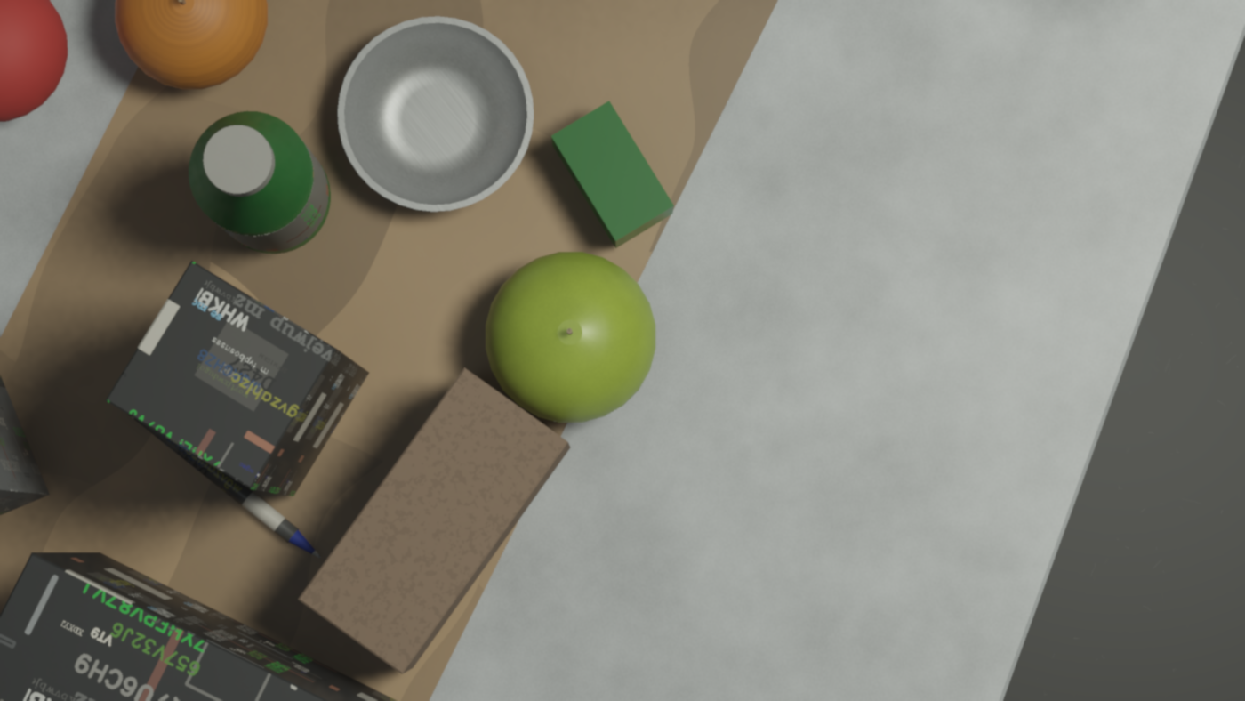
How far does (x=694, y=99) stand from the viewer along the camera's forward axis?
1711 mm

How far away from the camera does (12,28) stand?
1.650 m

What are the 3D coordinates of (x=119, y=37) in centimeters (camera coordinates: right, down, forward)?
(-23.8, -14.8, 167.3)

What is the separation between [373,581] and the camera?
1608 millimetres

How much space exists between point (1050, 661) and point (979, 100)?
795 millimetres

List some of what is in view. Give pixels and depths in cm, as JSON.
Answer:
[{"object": "bottle", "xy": [260, 182], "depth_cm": 154.3}, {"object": "block", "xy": [612, 174], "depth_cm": 166.7}]

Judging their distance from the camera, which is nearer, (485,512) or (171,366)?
(171,366)

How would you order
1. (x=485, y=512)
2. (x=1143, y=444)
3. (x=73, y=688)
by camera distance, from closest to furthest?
1. (x=73, y=688)
2. (x=485, y=512)
3. (x=1143, y=444)

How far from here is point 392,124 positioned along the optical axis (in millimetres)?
1706

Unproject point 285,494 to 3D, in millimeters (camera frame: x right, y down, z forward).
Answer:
(-158, 67, 1652)

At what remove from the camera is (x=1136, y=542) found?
95.61 inches

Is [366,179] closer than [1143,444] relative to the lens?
Yes

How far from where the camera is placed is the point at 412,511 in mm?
1609

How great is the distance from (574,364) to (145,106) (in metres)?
0.256

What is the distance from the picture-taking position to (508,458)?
1611 millimetres

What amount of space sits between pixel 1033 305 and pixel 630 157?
210 millimetres

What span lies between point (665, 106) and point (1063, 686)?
2.760 feet

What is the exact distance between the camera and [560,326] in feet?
5.347
